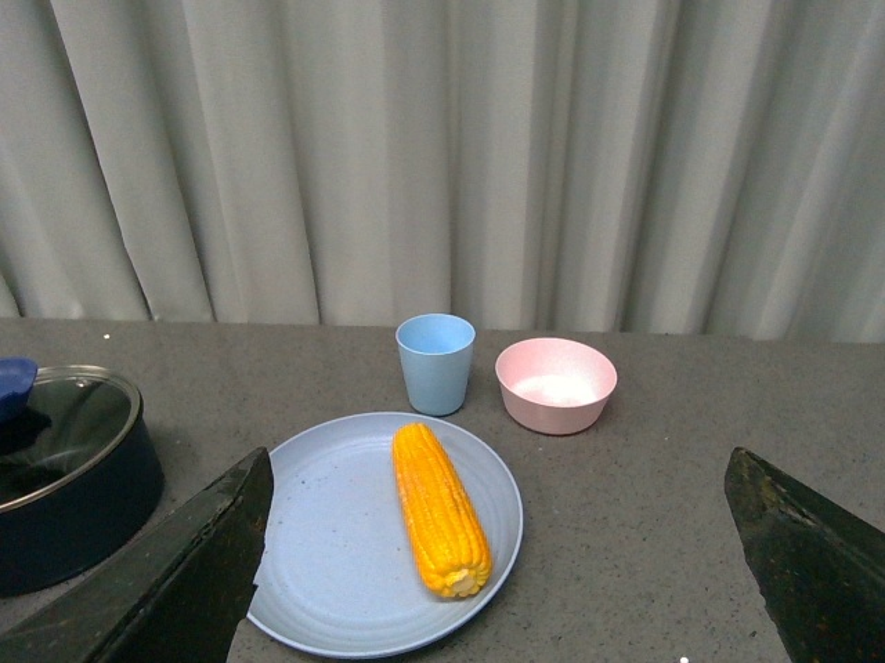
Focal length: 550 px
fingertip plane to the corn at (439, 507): 8.0 inches.
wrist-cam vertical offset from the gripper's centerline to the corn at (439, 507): 9.1 inches down.
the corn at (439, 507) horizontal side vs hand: Left.
